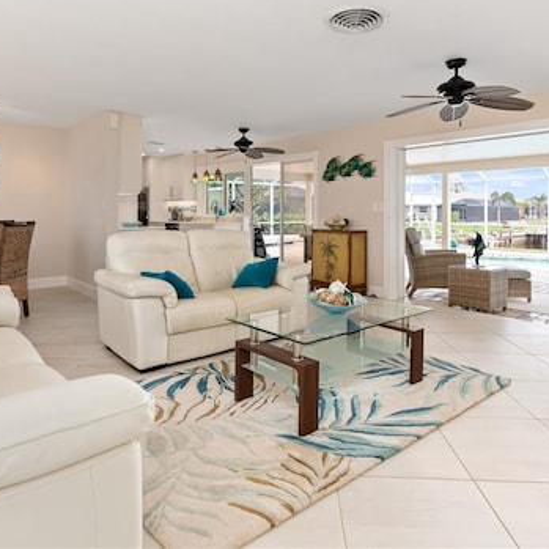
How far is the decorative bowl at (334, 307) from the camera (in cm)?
301.6
